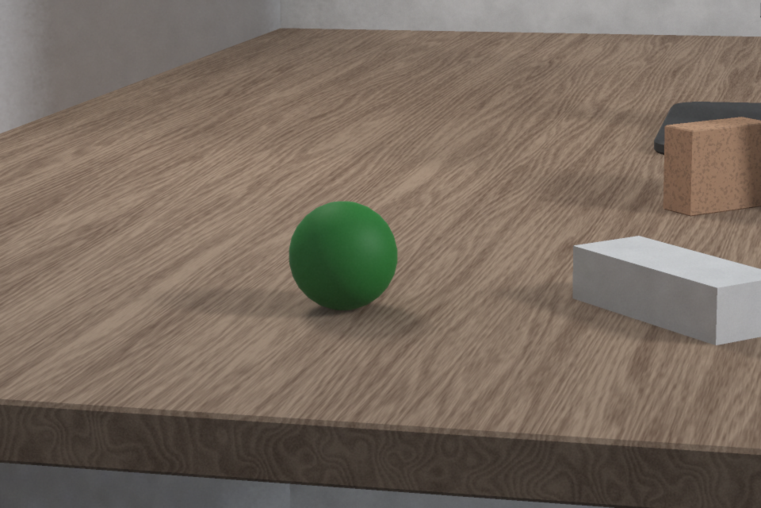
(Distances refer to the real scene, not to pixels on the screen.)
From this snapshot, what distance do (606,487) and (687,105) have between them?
2.890ft

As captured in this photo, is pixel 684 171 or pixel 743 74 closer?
pixel 684 171

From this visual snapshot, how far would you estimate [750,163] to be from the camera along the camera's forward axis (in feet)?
4.305

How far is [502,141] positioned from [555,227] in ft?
1.067

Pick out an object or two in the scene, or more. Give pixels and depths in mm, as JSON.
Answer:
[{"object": "ball", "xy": [342, 255], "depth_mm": 1036}]

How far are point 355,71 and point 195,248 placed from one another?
81.1 centimetres

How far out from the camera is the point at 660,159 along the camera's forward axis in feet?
4.926

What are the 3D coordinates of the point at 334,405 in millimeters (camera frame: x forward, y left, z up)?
(900, 20, -67)

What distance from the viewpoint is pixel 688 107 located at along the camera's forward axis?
66.19 inches

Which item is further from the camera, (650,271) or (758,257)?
(758,257)

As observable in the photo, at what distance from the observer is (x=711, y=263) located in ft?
3.404

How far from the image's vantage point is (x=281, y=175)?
1.453 metres

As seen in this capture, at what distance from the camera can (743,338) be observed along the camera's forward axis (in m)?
1.001

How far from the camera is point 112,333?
40.34 inches

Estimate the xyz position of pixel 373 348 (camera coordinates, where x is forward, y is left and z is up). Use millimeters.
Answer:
(993, 3, -46)

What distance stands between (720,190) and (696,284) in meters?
0.317

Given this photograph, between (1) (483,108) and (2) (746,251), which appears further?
(1) (483,108)

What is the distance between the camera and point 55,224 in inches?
50.85
